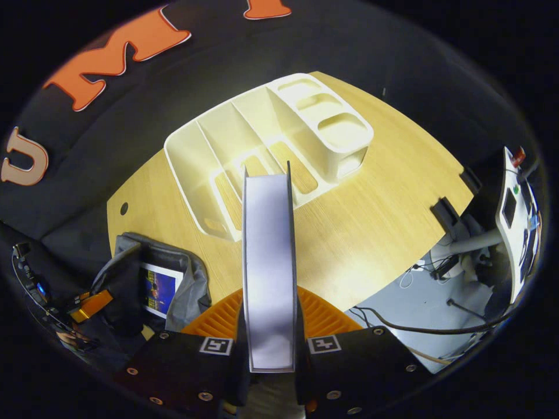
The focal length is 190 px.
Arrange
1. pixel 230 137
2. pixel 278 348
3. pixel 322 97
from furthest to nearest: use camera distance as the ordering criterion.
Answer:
pixel 230 137 → pixel 322 97 → pixel 278 348

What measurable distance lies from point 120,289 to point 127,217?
35.6 centimetres

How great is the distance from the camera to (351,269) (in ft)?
1.042

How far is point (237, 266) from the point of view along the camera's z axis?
376 millimetres

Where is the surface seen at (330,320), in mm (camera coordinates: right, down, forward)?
(30, 71, 86)

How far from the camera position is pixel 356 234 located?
0.336 metres

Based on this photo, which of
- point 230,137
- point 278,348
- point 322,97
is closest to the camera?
point 278,348

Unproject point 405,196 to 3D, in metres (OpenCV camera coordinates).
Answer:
(0.268, -0.033, 0.332)

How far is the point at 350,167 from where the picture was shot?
1.037 ft

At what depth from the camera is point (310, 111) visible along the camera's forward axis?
0.885 ft

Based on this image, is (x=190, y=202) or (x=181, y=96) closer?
(x=190, y=202)

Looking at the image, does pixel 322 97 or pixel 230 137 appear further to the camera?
pixel 230 137

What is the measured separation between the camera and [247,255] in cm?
10.4

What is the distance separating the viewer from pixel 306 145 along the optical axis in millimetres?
349

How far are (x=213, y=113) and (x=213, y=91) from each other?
0.268 meters

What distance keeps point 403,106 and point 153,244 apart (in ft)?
3.704

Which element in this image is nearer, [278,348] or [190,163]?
[278,348]

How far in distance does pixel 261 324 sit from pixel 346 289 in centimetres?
27.4

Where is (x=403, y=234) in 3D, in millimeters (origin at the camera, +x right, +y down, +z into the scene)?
(249, 55, 312)

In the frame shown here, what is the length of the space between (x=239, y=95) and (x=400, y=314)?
1414 millimetres

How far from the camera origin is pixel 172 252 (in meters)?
0.393

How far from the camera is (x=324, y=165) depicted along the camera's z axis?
330 millimetres

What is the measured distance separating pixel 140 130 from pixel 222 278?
568mm
